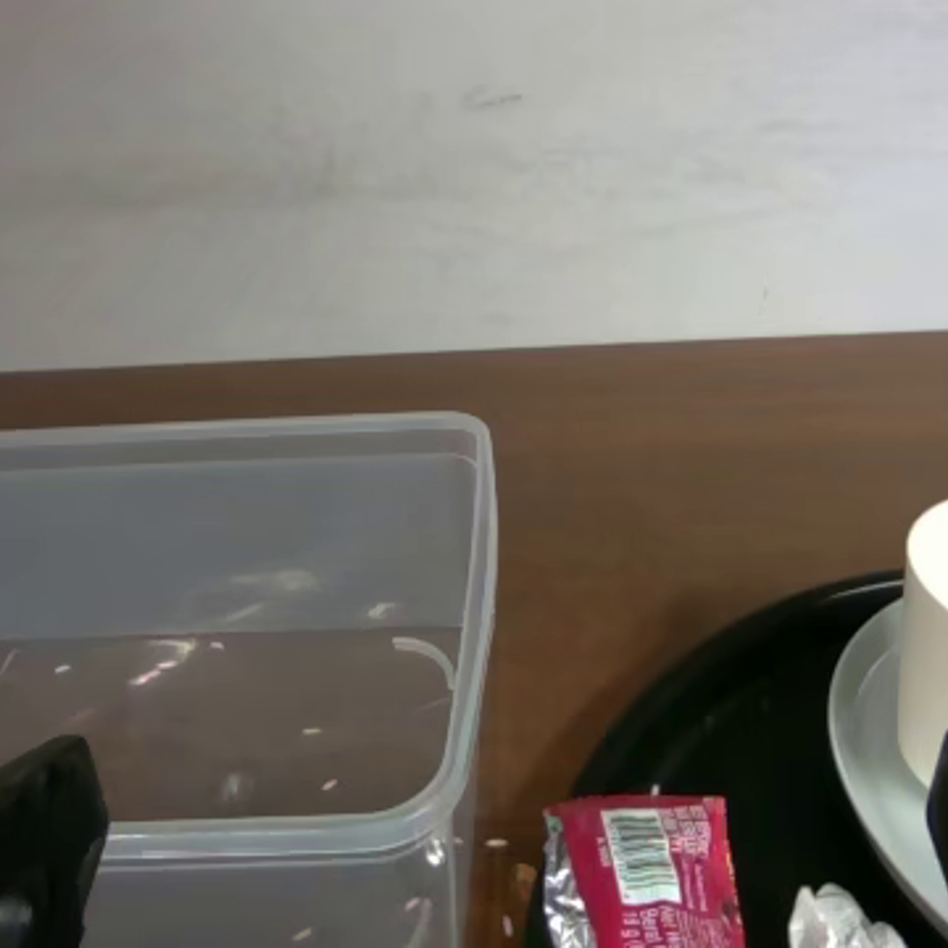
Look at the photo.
Question: Could you work out how far sideways the hand needs to shift to line up with the black round tray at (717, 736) (centimetres)? Positive means left.
Answer: -7.1

Question: How far does the hand have to reach forward to get level with the black round tray (centimetres)?
Answer: 16.7

